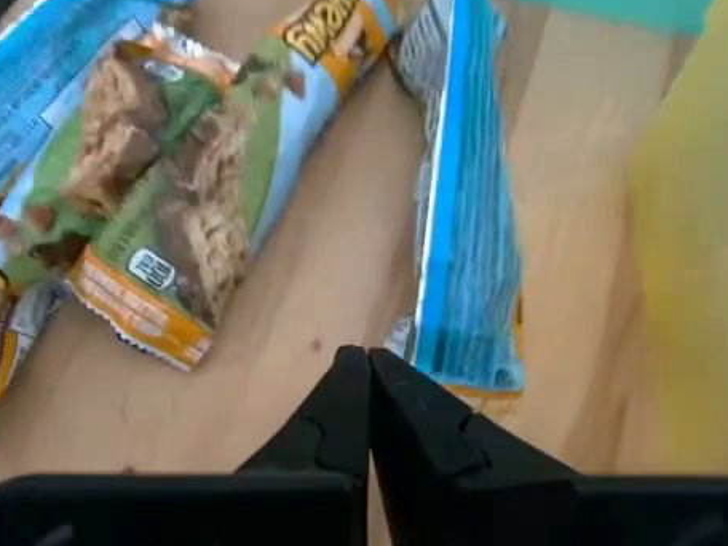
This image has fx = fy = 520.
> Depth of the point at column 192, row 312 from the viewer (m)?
0.126
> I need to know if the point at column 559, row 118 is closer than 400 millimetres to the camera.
Yes
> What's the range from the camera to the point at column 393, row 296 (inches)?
5.6
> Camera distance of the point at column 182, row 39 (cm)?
14.9
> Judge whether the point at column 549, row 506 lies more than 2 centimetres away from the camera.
Yes
